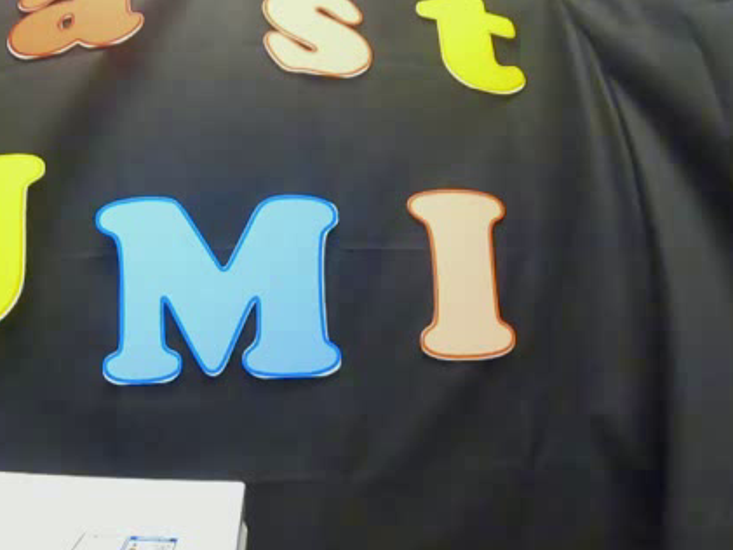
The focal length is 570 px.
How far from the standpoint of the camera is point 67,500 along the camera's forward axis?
438mm

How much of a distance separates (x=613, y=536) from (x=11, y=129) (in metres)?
1.20

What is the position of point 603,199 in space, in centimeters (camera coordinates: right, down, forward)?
(41.4, -16.8, 89.5)

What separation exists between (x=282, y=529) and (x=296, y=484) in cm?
7.9

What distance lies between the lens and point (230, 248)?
0.75 metres

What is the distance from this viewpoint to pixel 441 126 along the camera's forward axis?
87.2 centimetres

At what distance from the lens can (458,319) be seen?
2.689ft

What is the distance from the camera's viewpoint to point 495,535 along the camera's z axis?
2.527 feet

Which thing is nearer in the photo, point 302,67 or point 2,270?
point 2,270

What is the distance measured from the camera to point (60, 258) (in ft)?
2.26

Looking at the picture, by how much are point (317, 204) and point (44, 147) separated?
40.6 centimetres

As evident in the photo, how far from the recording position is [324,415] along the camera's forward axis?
747mm

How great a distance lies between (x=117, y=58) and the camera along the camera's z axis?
0.76 meters

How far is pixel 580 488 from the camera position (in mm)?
799

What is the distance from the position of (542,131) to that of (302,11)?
0.45m

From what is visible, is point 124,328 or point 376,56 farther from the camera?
point 376,56

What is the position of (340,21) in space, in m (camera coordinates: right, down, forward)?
(-0.001, -0.495, 0.872)

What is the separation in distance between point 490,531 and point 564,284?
44.6 cm

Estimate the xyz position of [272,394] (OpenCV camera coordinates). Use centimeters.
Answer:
(-12.7, 18.4, 73.5)

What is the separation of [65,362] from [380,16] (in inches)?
32.99
